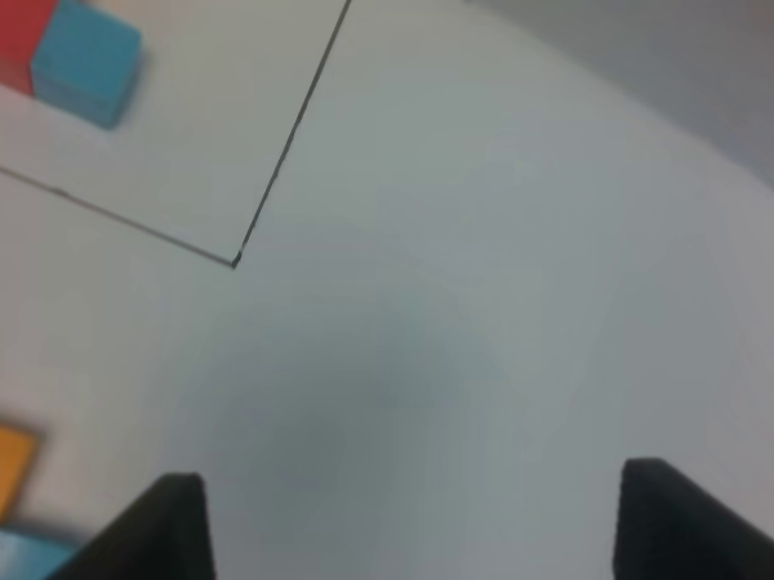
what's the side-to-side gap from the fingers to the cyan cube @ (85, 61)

14.1 cm left

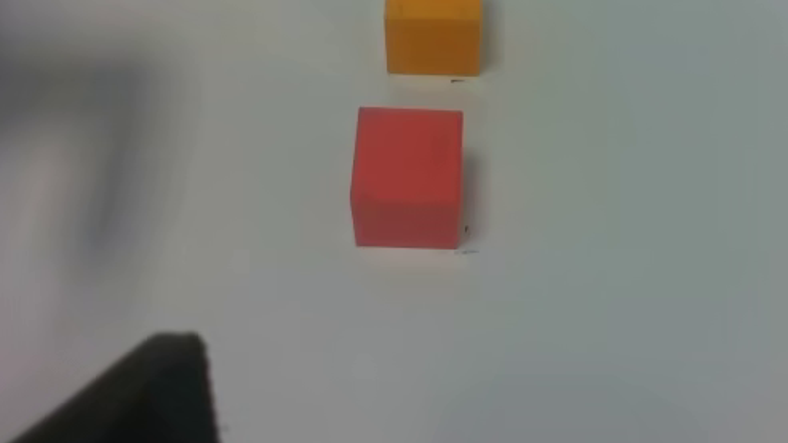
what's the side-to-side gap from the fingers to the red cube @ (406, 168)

3.4 cm left

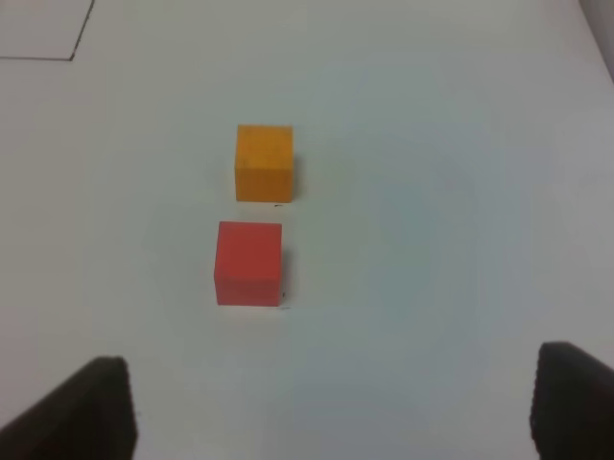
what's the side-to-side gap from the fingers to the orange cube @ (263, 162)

2.6 cm left

